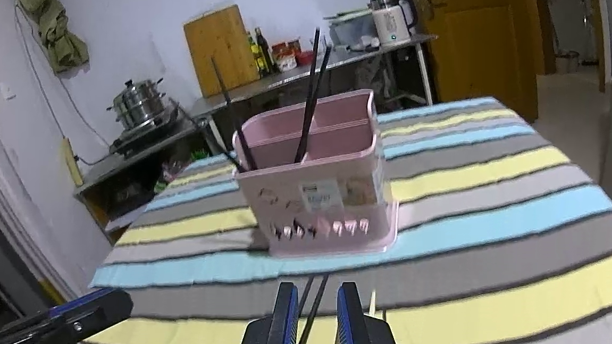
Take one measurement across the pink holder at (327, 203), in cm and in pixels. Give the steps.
True span ~ 17.1 cm
Edge pixels: (297, 104), (330, 253)
Span in pixels = sqrt((330 - 297)**2 + (253 - 104)**2) = 153 px
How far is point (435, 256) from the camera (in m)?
0.293
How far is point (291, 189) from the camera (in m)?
0.311
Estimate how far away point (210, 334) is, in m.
0.300
